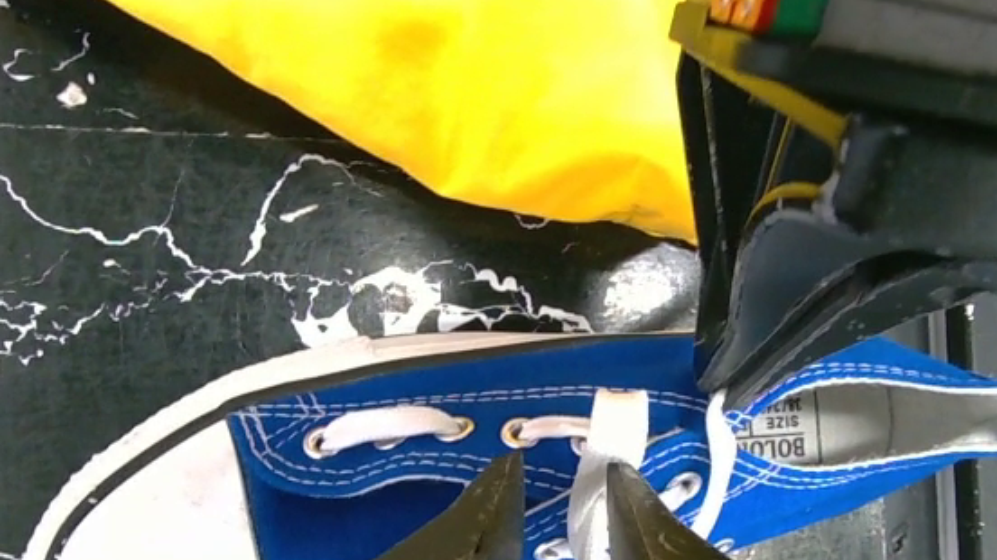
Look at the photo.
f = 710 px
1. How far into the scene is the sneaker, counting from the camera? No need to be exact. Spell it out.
seventeen centimetres
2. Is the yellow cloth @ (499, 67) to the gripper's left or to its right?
left
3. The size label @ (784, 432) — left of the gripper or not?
no
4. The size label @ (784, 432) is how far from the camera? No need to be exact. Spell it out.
twenty-three centimetres
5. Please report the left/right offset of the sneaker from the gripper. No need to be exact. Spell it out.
seven centimetres left
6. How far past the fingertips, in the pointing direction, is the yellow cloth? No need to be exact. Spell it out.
eleven centimetres
